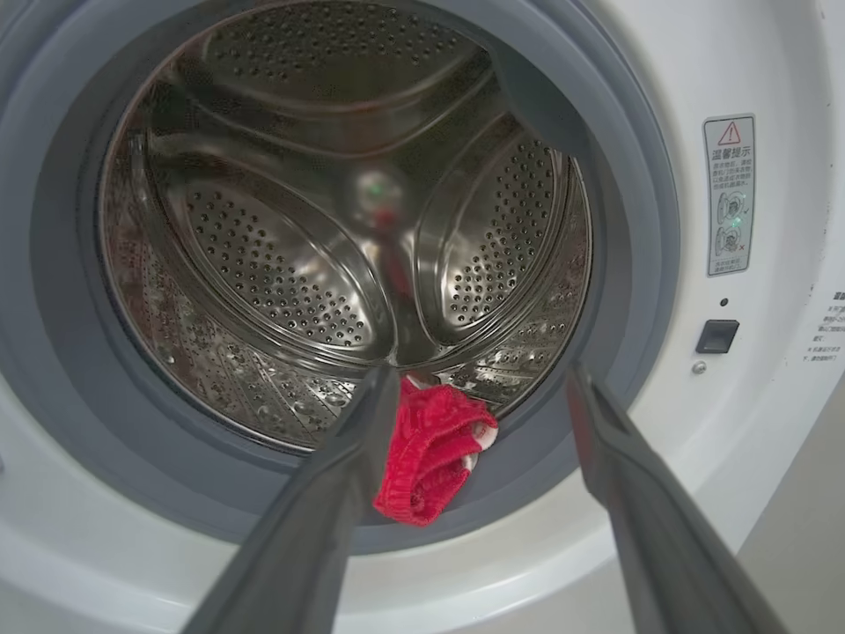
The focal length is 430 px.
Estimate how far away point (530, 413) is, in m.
0.31
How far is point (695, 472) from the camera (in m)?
0.28
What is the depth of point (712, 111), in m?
0.19
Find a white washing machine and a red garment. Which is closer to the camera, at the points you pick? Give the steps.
White washing machine: pixel (748, 124), depth ≈ 19.3 cm
Red garment: pixel (443, 421), depth ≈ 28.7 cm
Depths: 19.3 < 28.7
Answer: white washing machine
